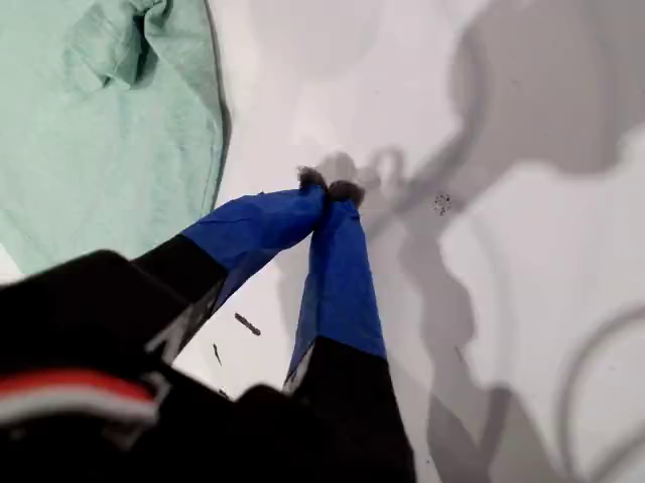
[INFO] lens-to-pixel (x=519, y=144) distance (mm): 156
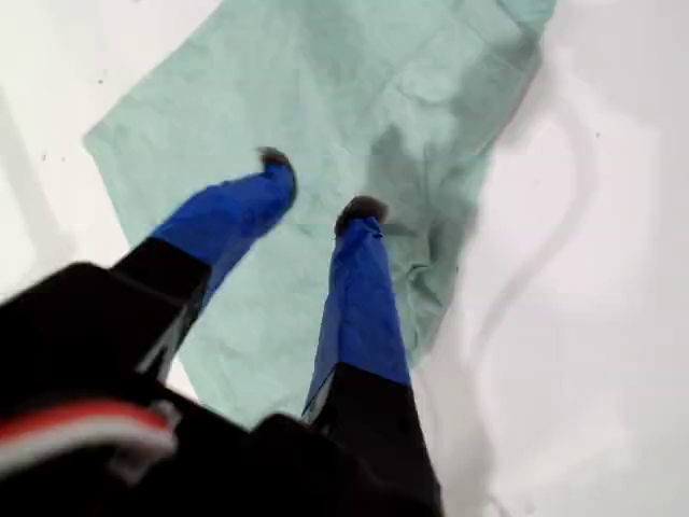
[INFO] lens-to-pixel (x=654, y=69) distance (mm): 272
